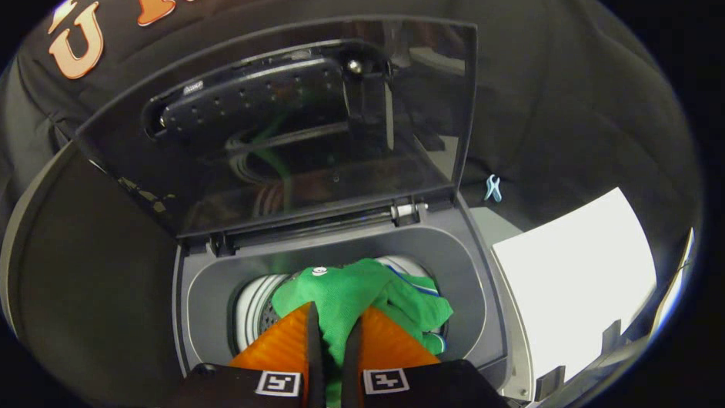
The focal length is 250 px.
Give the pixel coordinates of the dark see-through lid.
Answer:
(297,125)

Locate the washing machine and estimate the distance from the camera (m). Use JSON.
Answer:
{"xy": [205, 288], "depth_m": 0.256}

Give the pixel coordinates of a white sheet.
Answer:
[573,272]

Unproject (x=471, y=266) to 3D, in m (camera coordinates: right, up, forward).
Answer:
(0.116, -0.074, 0.242)

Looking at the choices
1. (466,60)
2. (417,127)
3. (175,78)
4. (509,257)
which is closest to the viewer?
(175,78)

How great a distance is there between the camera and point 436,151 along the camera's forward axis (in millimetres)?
245

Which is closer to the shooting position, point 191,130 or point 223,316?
point 191,130

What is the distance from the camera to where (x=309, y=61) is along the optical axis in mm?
152

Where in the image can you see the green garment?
(347,295)

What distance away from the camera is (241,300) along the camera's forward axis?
29.5 centimetres

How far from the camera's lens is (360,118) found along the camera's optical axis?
20.1cm

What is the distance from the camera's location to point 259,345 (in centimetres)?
8.3

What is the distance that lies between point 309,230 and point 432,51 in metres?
0.25

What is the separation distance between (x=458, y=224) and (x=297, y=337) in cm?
23.1

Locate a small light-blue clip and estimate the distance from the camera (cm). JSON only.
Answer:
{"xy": [492, 188], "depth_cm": 112.1}

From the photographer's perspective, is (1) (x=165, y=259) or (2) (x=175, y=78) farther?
(1) (x=165, y=259)

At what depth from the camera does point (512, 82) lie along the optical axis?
63.9cm

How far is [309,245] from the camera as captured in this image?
279 mm

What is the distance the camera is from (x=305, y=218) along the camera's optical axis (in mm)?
283

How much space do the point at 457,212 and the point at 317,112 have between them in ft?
0.66

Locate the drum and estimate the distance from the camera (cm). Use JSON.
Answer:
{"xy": [256, 307], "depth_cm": 29.2}

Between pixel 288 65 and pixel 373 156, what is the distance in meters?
0.12

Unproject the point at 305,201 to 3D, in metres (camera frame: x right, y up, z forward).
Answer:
(-0.062, 0.003, 0.269)
